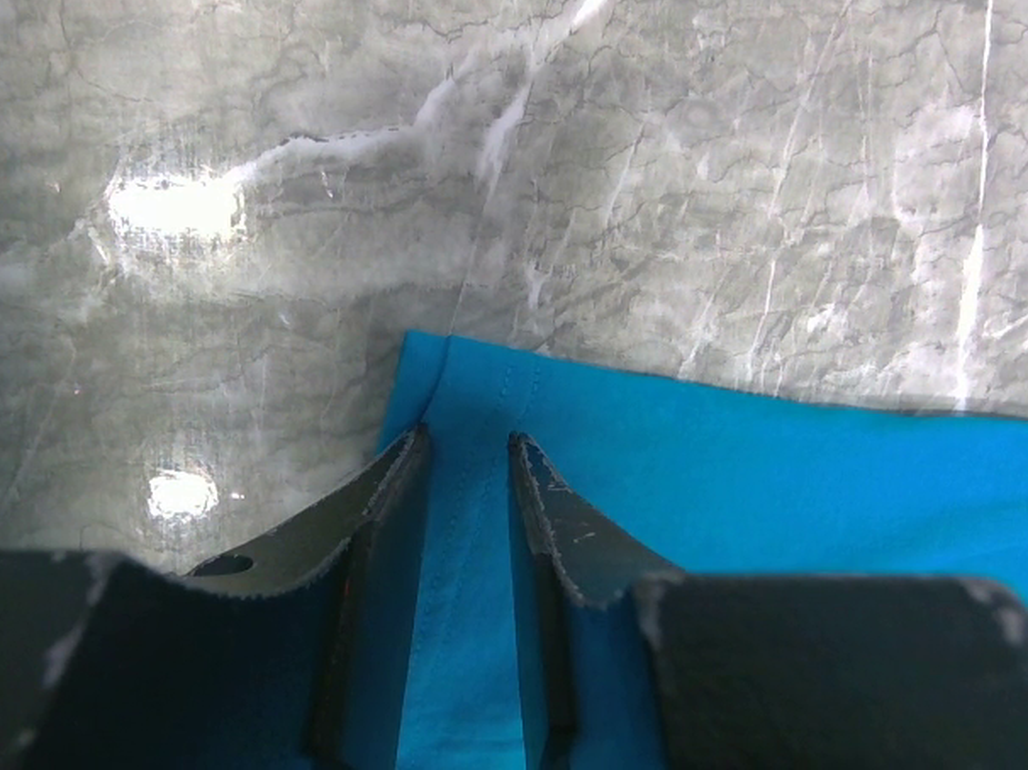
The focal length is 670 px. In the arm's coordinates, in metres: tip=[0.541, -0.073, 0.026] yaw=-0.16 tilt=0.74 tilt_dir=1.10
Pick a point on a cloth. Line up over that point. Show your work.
Cloth: at (726, 480)
Where the gripper would land: (459, 437)
Gap right in the image ≈ 0.073 m
Gap up in the image ≈ -0.017 m
Image right, in the arm's axes = (cos(yaw), sin(yaw)) = (cos(-0.16), sin(-0.16)) = (0.987, -0.159)
Image up, in the arm's axes = (-sin(yaw), cos(yaw)) = (0.159, 0.987)
Move = gap right * image right + gap up * image up = 0.073 * (0.987, -0.159) + (-0.017) * (0.159, 0.987) = (0.069, -0.028) m
Goal = tip + move = (0.541, -0.073) + (0.069, -0.028) = (0.610, -0.101) m
Distance to move = sqrt(0.069^2 + (-0.028)^2) = 0.074 m
Lined up before the move (within 0.02 m)? 0.074 >= 0.02, so no
